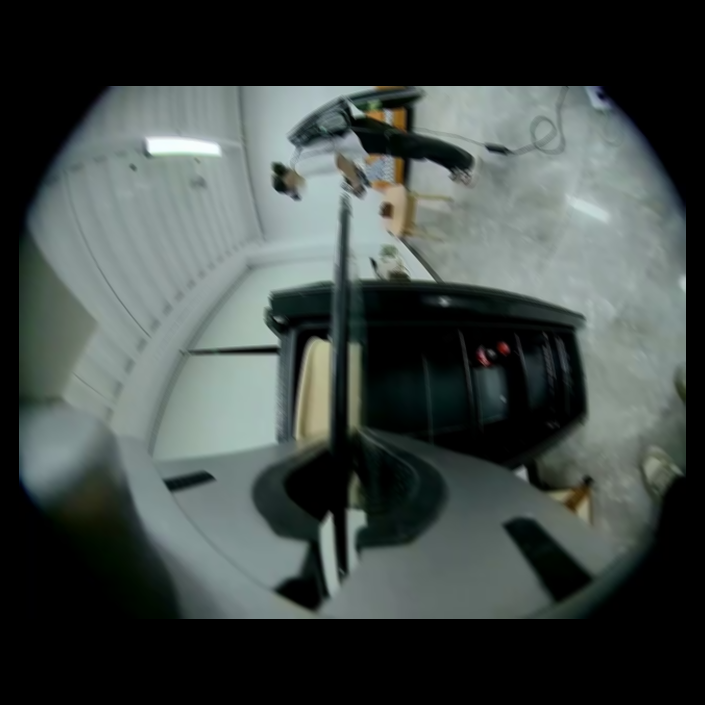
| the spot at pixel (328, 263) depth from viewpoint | 7.0 ft. |
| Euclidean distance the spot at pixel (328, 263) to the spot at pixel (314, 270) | 0.9 ft. |
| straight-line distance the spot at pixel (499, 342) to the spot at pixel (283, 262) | 9.4 ft. |
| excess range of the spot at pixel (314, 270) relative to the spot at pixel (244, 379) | 3.2 ft. |
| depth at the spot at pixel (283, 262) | 7.4 ft. |
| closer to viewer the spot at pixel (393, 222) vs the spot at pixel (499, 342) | The spot at pixel (499, 342). |
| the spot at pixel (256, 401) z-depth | 3.0 ft. |
